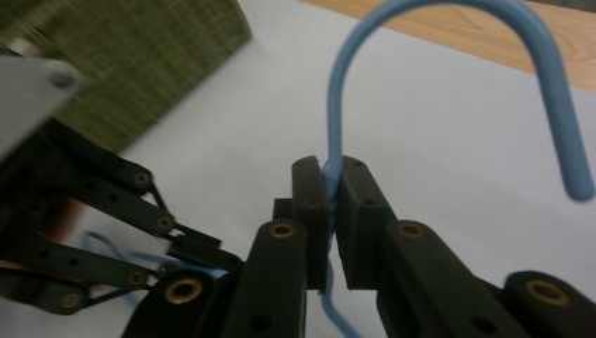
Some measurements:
- Could you estimate how far the spot at pixel <176, 182> is from the camera?
A. 1112 millimeters B. 528 millimeters C. 119 millimeters D. 250 millimeters
- D.
- Work out which of the spot at pixel <397, 311> and the spot at pixel <274, 30> is closer to the camera.
A. the spot at pixel <397, 311> B. the spot at pixel <274, 30>
- A.
- What's the z-distance of the spot at pixel <367, 207> from the camera?
A. 360 millimeters B. 167 millimeters C. 77 millimeters D. 776 millimeters
- C.
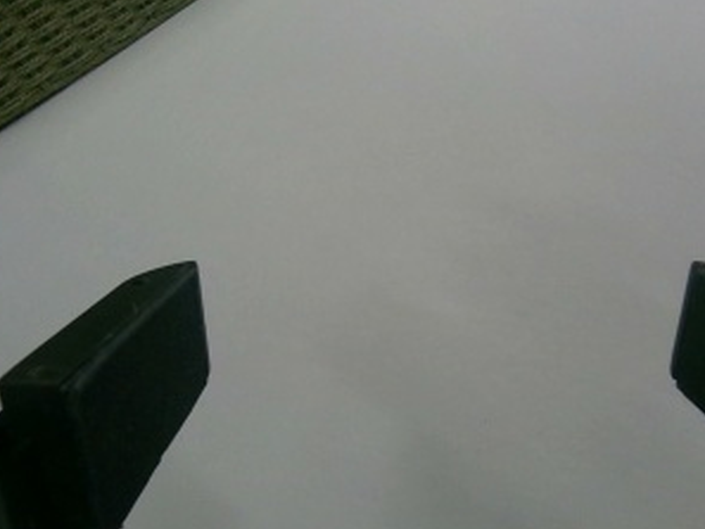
- Could you estimate how far the spot at pixel <364, 110> is from the camera?
A. 584 millimeters B. 2097 millimeters C. 1106 millimeters D. 308 millimeters
- D.
- Work out which of the spot at pixel <119, 58> and the spot at pixel <264, 188> is closer to the camera.
A. the spot at pixel <119, 58> B. the spot at pixel <264, 188>
- B.
- What's the z-distance of the spot at pixel <74, 17> from the camera?
A. 632 millimeters B. 401 millimeters
- B.
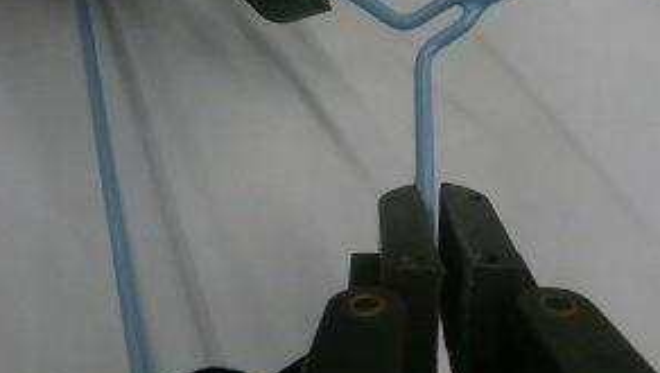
- Could you estimate how far the spot at pixel <299, 172> is from the camera?
A. 178 millimeters B. 324 millimeters
- A.
- What's the z-distance of the spot at pixel <272, 218> from the camera?
A. 319 millimeters B. 170 millimeters
- B.
